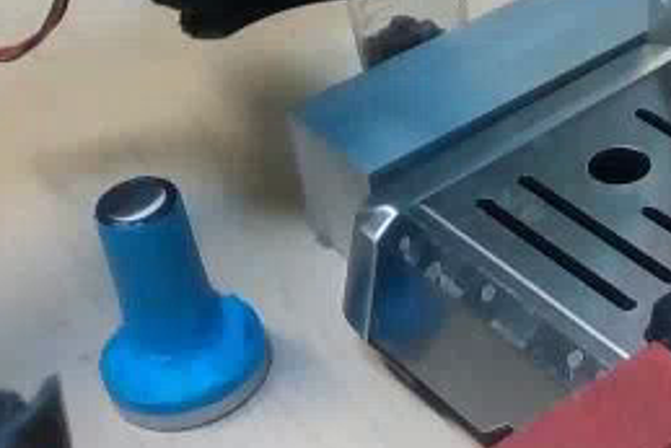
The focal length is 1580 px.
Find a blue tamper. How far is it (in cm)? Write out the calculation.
Position in the image: (187, 356)
Endpoints: (96, 217), (222, 416)
Apparent size = sqrt((222 - 96)**2 + (416 - 217)**2) = 236 px
Physical size ~ 7.3 cm
Depth = focal length * physical size / apparent size = 1580 * 7.3 / 236 = 48.9 cm
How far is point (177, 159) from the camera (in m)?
0.594
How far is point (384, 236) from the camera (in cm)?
45.8
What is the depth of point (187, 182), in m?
0.582
